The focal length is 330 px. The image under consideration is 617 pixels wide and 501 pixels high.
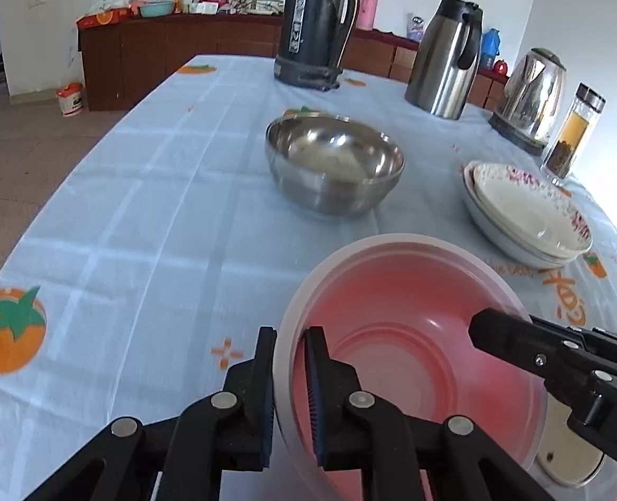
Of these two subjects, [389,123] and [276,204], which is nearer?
[276,204]

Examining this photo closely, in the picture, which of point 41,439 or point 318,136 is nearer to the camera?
point 41,439

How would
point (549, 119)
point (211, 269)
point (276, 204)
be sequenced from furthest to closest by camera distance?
1. point (549, 119)
2. point (276, 204)
3. point (211, 269)

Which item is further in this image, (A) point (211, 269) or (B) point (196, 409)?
(A) point (211, 269)

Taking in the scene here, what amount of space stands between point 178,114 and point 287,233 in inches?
11.11

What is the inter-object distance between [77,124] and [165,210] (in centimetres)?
260.5

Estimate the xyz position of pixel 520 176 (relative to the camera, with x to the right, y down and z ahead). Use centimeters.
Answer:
(29.4, -10.2, 37.2)

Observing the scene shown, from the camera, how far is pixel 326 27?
0.474 meters

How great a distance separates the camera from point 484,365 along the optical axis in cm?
13.2

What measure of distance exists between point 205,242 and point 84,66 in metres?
2.792

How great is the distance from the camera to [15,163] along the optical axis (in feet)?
5.083

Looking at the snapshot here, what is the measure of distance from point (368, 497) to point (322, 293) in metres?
0.074

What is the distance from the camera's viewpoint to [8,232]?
3.783ft

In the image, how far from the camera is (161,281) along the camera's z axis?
0.717 feet

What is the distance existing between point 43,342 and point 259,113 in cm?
40.0

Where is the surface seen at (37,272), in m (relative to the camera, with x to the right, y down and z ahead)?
(-0.221, 0.018, 0.197)

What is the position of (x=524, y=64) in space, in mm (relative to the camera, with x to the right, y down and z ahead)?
(481, -402, 504)

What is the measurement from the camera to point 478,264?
0.130 m

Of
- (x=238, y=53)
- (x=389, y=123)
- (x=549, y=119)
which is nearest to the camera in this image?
(x=389, y=123)

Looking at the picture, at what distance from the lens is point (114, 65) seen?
189.9cm

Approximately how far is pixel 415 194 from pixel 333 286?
268mm

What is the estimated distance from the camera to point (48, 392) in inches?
5.55

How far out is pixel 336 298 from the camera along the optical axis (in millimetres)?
130
